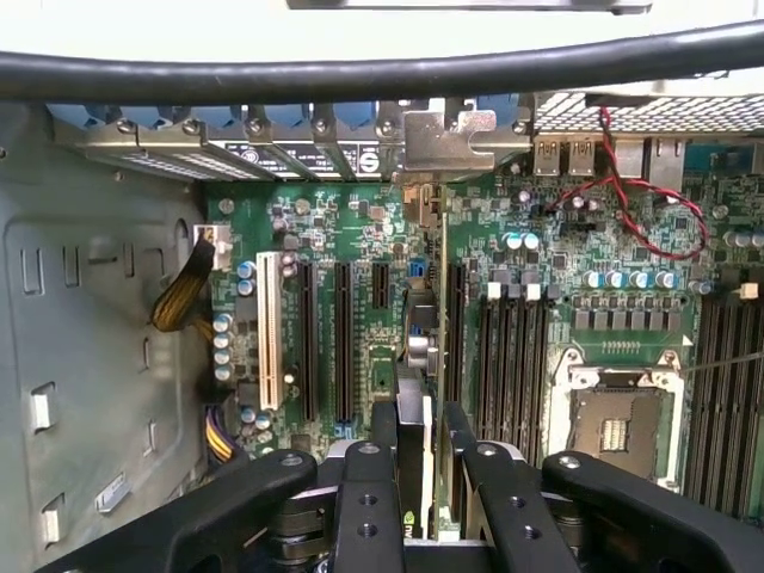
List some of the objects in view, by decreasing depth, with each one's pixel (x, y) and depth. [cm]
black memory slot: [485, 373], 26.4 cm
black memory slot: [519, 383], 26.3 cm
black memory slot: [308, 379], 26.3 cm
black memory slot: [504, 347], 26.2 cm
green motherboard: [561, 318], 26.2 cm
black memory slot: [540, 309], 25.8 cm
black memory slot: [455, 296], 25.7 cm
black memory slot: [381, 279], 25.5 cm
black memory slot: [343, 271], 25.4 cm
black memory slot: [510, 307], 25.0 cm
white PCI slot: [269, 293], 25.0 cm
black and yellow cable: [217, 445], 23.6 cm
black and yellow cable: [170, 313], 19.5 cm
metal bracket: [258, 128], 14.4 cm
metal bracket: [324, 122], 14.2 cm

